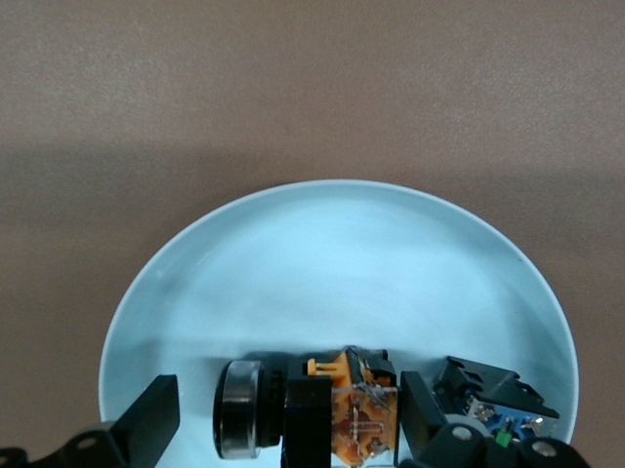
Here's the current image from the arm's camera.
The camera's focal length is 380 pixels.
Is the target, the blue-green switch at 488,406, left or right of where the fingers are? The blue-green switch at 488,406 lies to the gripper's right.
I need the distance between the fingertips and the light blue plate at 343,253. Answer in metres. The distance separating the light blue plate from the fingertips is 0.063 m.
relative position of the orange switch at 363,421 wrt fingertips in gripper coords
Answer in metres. My fingers reach the orange switch at 363,421 once I move 0.028 m to the right, 0.001 m down and 0.029 m back.
